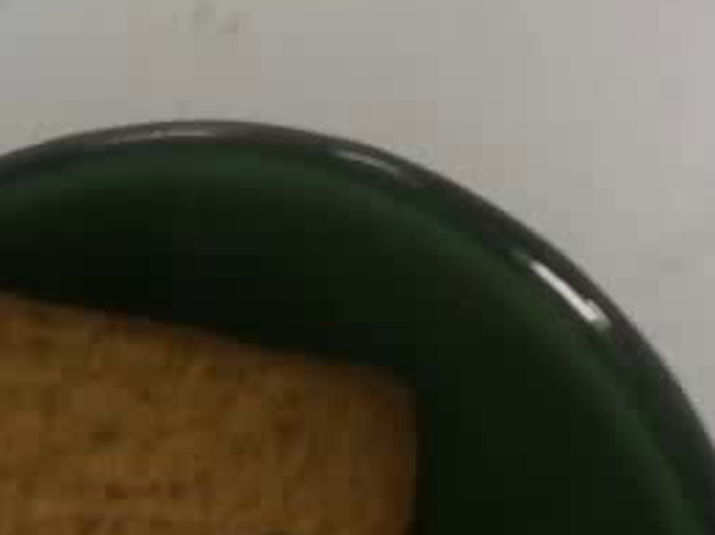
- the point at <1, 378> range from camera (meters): 0.211
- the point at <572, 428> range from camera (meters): 0.205
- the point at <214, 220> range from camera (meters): 0.219
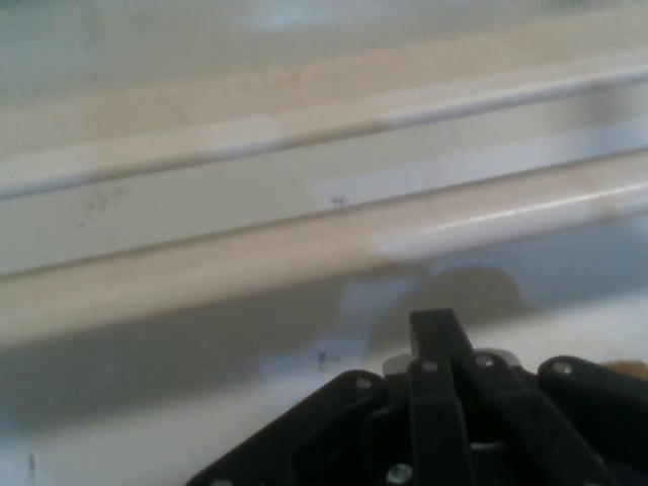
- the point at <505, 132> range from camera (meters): 0.323
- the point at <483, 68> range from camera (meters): 0.161
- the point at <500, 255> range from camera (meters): 0.303
